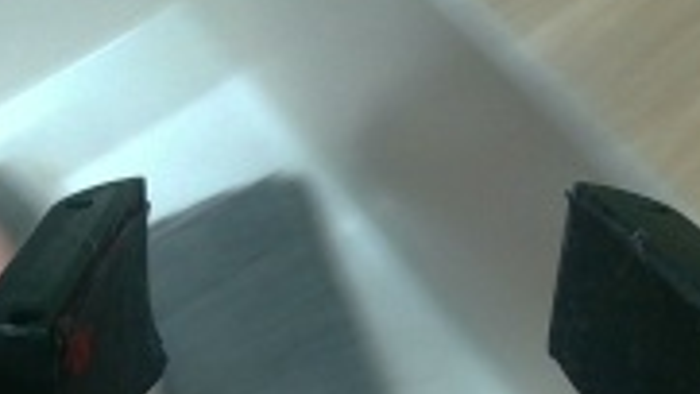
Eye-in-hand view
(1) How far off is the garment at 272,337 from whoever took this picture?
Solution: 26.3 centimetres
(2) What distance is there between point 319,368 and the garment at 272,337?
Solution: 1.8 centimetres
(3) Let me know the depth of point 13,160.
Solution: 31.8 centimetres
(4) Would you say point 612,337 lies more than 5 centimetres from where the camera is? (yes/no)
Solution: yes
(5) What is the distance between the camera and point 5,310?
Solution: 6.9 centimetres
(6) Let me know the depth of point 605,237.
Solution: 9.2 centimetres
